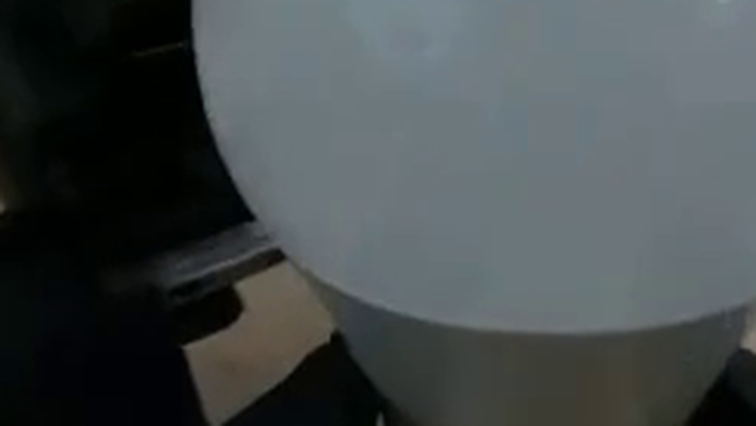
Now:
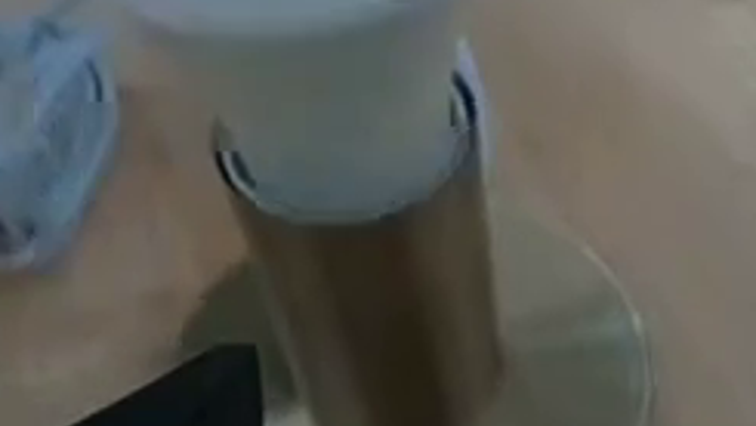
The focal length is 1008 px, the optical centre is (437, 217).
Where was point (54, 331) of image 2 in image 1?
out of view
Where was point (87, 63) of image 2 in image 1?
hidden
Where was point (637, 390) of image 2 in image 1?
out of view
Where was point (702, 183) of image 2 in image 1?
out of view
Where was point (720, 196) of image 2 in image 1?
out of view
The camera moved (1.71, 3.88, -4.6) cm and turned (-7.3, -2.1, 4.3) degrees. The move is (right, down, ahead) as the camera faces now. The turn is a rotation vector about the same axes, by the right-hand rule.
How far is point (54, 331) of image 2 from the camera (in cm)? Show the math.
Same point in image 1: out of view, so can't triangulate
Estimated depth ≈ 23.7 cm
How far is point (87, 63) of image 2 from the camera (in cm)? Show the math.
Same point in image 1: hidden, so can't triangulate
Estimated depth ≈ 28.8 cm
